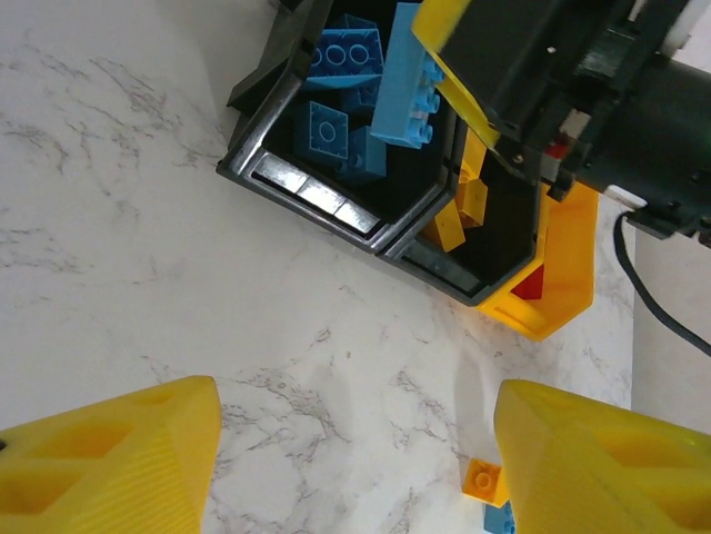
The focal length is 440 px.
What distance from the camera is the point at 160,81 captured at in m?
0.238

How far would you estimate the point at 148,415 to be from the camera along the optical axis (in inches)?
2.88

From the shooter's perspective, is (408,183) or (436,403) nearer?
(408,183)

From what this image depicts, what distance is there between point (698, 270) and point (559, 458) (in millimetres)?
868

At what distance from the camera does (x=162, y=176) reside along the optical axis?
235 mm

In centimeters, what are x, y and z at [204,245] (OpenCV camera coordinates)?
(-8.5, -1.1, 24.8)

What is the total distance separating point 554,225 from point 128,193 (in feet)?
1.344

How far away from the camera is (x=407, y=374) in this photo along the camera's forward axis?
351mm

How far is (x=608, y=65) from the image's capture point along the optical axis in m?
0.149

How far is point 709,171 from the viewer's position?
0.509 feet

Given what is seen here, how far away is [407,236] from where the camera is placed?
0.952 feet

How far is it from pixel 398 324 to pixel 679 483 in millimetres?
292

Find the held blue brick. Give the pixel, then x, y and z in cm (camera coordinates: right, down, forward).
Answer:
(402,83), at (2.4, -9.0, 21.6)

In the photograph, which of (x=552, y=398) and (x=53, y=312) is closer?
(x=552, y=398)

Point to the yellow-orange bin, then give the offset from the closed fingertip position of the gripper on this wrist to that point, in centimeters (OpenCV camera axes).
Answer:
(567,279), offset (21.5, -1.5, 34.3)

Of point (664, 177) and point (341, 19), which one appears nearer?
point (664, 177)

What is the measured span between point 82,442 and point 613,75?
182 millimetres

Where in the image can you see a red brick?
(530, 285)

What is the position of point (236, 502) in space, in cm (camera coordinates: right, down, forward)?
(-6.7, 13.5, 24.7)

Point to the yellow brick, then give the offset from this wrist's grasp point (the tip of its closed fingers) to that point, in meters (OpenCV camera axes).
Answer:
[483,480], offset (0.115, 0.163, 0.292)

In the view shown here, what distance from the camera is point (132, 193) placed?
224 mm
